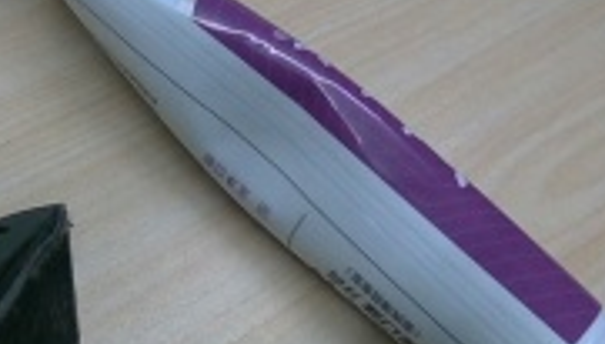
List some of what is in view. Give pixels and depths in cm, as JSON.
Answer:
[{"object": "toothpaste tube", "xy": [319, 155], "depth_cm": 14.1}]

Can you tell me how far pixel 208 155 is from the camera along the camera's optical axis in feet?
0.503

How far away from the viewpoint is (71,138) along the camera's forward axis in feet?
0.553

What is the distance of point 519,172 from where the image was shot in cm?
18.5

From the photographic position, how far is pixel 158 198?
0.163 metres

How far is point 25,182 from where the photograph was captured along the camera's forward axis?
160 mm

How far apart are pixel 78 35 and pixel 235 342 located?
0.307ft

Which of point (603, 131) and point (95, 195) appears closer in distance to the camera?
point (95, 195)

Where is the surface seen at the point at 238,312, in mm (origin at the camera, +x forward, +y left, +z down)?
(150, 13, 29)

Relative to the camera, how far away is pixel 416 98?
195mm

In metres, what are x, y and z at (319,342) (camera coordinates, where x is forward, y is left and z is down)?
(0.149, -0.003, 0.035)

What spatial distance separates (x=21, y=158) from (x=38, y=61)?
0.101 feet

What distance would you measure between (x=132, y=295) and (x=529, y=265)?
0.257 feet

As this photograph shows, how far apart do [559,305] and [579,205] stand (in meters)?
0.061

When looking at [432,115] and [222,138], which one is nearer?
[222,138]

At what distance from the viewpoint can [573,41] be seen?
0.220m

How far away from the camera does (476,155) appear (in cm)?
18.7

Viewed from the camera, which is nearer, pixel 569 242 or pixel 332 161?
pixel 332 161
